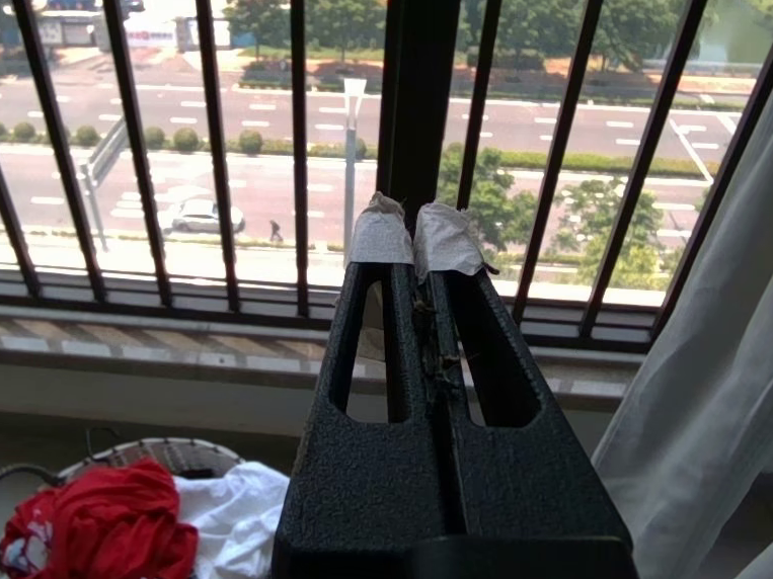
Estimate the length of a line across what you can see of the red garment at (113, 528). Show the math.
True size ~ 21.6 cm
Edges: (0, 543), (176, 520)
Size in pixels = sqrt((176 - 0)**2 + (543 - 520)**2) = 177 px
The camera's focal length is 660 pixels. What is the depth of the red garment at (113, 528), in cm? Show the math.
Depth = focal length * true size / size in pixels = 660 * 21.6 / 177 = 80.5 cm
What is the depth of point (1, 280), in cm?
122.3
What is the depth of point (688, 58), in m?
0.857
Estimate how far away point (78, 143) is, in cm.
104.2
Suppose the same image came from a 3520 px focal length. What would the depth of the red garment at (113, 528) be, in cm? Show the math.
Depth = focal length * true size / size in pixels = 3520 * 21.6 / 177 = 429.6 cm
